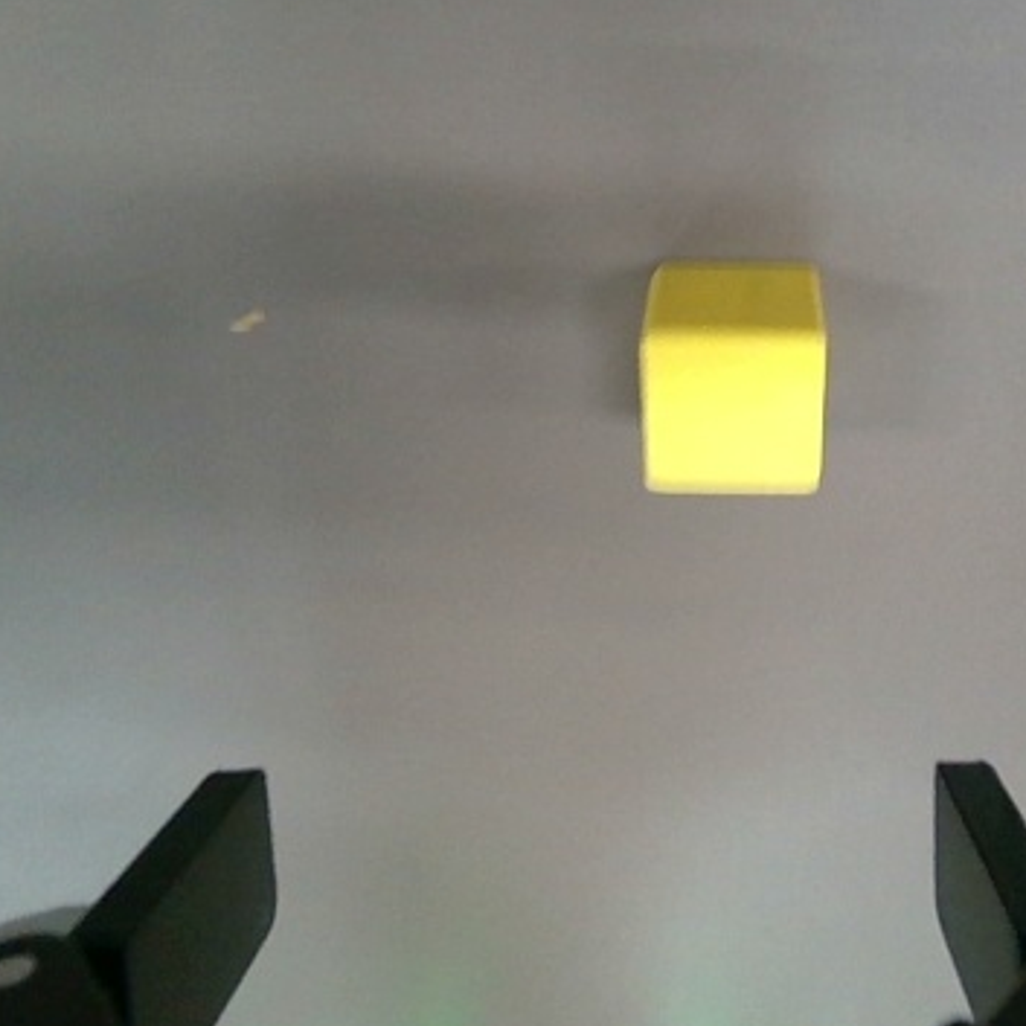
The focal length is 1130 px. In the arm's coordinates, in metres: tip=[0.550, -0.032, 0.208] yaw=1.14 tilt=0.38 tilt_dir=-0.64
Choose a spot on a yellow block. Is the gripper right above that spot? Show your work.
Yellow block: at (733, 344)
Going straight down, the gripper lands at: (680, 316)
Offset right in the image ~ 0.015 m
Offset up in the image ~ -0.003 m
Image right, in the arm's axes = (cos(yaw), sin(yaw)) = (cos(1.14), sin(1.14)) = (0.418, 0.909)
Image up, in the arm's axes = (-sin(yaw), cos(yaw)) = (-0.909, 0.418)
Move = offset right * image right + offset up * image up = 0.015 * (0.418, 0.909) + (-0.003) * (-0.909, 0.418) = (0.009, 0.012) m
Goal = tip + move = (0.550, -0.032) + (0.009, 0.012) = (0.559, -0.020) m
Distance to move = sqrt(0.009**2 + 0.012**2) = 0.015 m
Lined up (within 0.02 m)? 0.015 < 0.02, so yes
